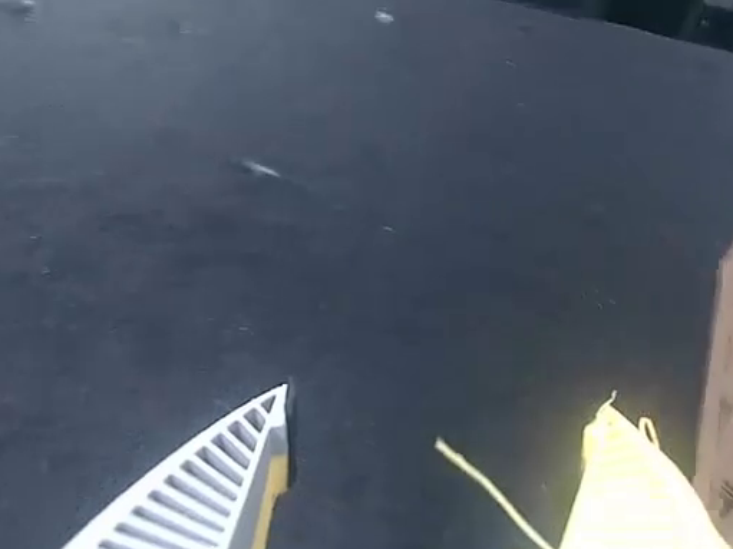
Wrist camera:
Q: The point at (534, 95) and the point at (563, 416): which one is nearer to the camera? Reply in plain English.
A: It looks like the point at (563, 416) is nearer.
Q: what depth is the point at (617, 154) at
Reply in plain English.
A: 319mm.
Q: So how far away from us is the point at (300, 466) in this picture? Reply in plain English.
A: Roughly 202mm.
Q: Need the closer of the point at (141, 224) and the point at (550, 522) to the camera. Reply in plain English.
A: Looks like the point at (550, 522).
Q: Distance between the point at (534, 95) and the point at (563, 416) please
Reply in plain English.
A: My estimate is 188mm.
